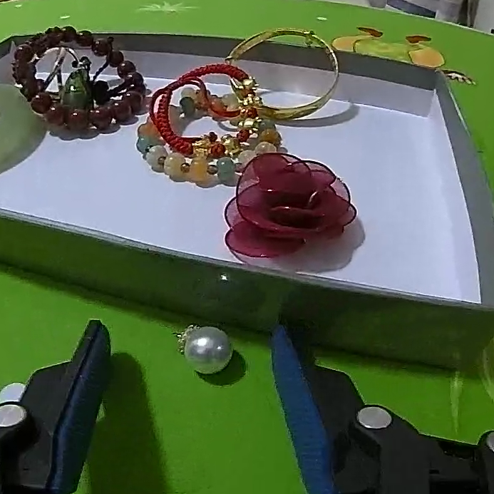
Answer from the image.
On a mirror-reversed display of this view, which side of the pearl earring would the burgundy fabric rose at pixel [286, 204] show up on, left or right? left
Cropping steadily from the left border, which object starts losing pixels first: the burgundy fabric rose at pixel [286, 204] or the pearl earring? the pearl earring
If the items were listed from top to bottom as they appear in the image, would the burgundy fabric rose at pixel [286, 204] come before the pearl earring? yes
